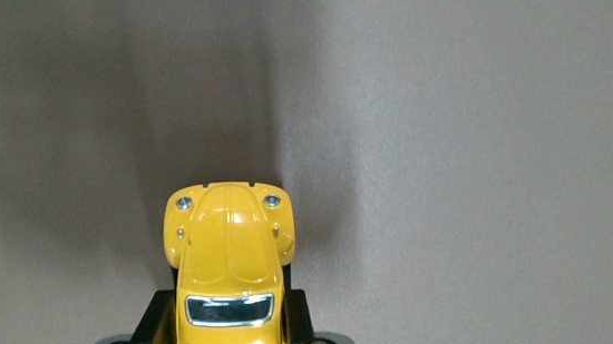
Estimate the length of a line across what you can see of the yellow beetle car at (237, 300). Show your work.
Physical span ~ 3.1 cm
Edges: (176, 300), (282, 300)
Span in pixels = 282 - 176 = 106 px
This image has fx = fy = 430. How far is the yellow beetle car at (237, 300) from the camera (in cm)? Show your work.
Depth = focal length * physical span / span in pixels = 430 * 3.1 / 106 = 12.6 cm
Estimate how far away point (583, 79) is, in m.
0.160
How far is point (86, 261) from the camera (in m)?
0.170
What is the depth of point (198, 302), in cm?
12.5
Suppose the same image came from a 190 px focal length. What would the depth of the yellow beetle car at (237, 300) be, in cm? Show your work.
Depth = focal length * physical span / span in pixels = 190 * 3.1 / 106 = 5.6 cm
